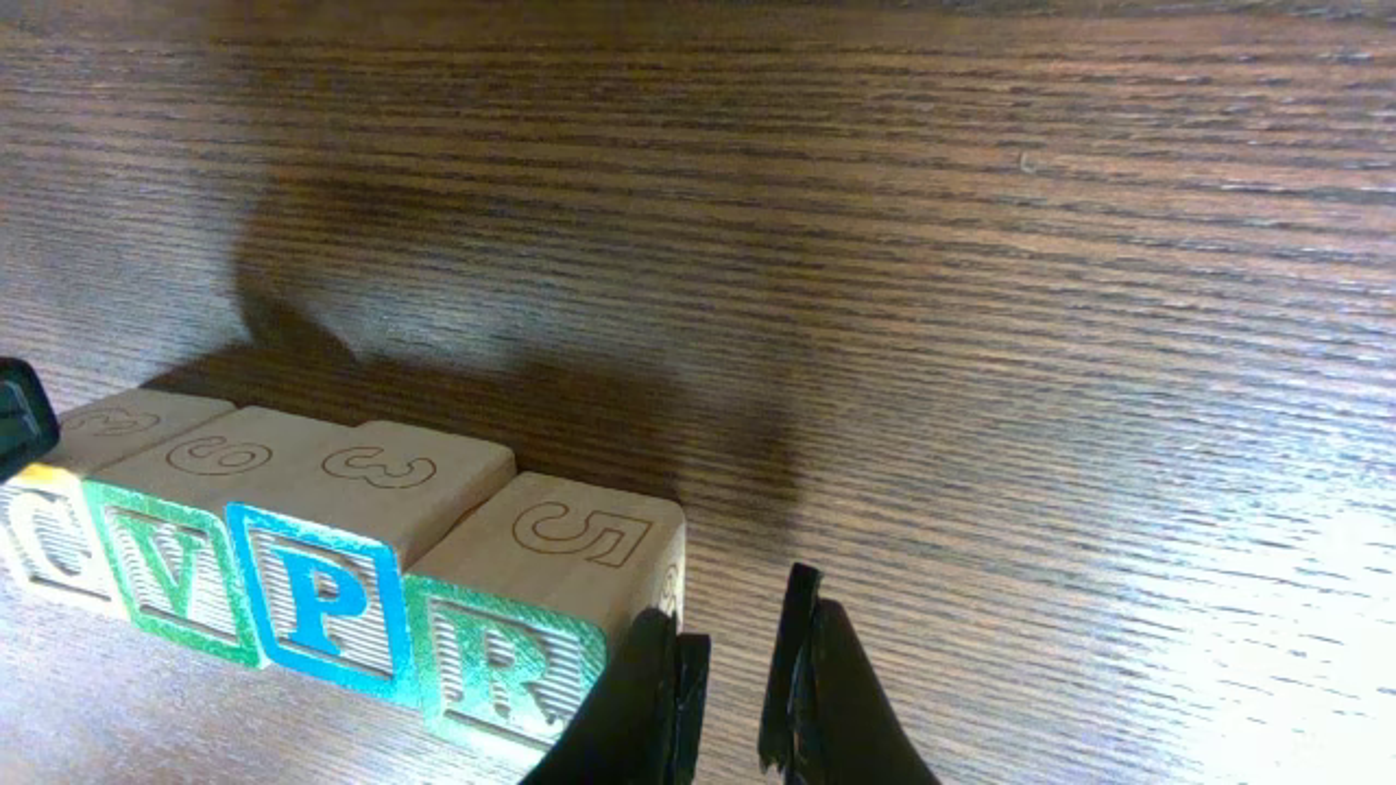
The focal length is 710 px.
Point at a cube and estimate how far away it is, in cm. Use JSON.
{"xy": [352, 515], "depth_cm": 9.9}
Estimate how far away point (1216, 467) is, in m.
0.09
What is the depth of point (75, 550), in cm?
11.7
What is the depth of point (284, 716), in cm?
17.5
